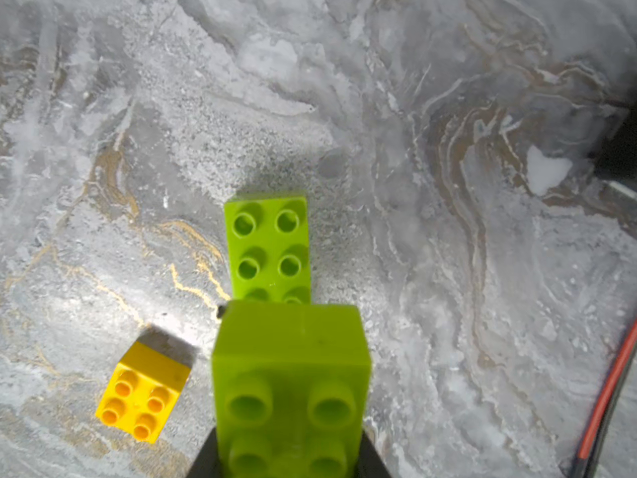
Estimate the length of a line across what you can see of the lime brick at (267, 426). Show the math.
Actual size ≈ 3.2 cm
Opposite edges: (217, 422), (361, 434)
Apparent size = √((361 - 217)² + (434 - 422)²) = 144 px
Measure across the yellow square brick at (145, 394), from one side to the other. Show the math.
Actual size ≈ 3.1 cm
Opposite edges: (111, 378), (172, 408)
Apparent size = √((172 - 111)² + (408 - 378)²) = 68 px
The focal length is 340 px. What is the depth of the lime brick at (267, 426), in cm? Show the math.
Depth = focal length · actual size / apparent size = 340 · 3.2 / 144 = 7.6 cm
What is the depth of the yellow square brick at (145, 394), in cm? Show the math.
Depth = focal length · actual size / apparent size = 340 · 3.1 / 68 = 15.5 cm
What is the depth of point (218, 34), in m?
0.141
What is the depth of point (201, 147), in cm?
15.2
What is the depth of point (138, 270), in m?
0.165
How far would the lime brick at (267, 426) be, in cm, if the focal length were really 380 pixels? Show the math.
Depth = focal length · actual size / apparent size = 380 · 3.2 / 144 = 8.4 cm
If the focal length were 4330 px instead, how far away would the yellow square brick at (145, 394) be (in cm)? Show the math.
Depth = focal length · actual size / apparent size = 4330 · 3.1 / 68 = 197.4 cm
